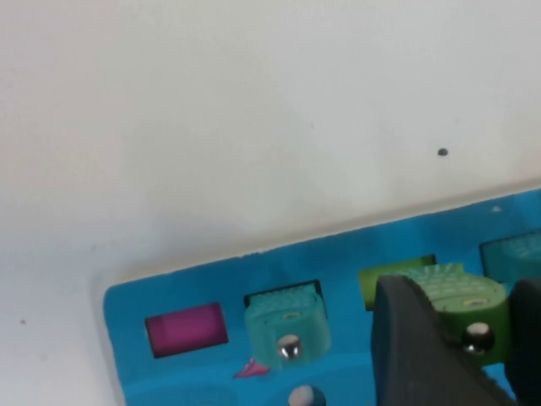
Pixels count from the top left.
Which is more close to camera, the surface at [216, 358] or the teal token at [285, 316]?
The teal token at [285, 316].
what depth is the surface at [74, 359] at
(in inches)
7.3 in.
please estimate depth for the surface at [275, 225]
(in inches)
6.9 in.
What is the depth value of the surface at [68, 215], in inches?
7.1 in.
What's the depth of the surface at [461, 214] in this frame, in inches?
6.4 in.
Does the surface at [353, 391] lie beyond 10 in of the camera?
No.
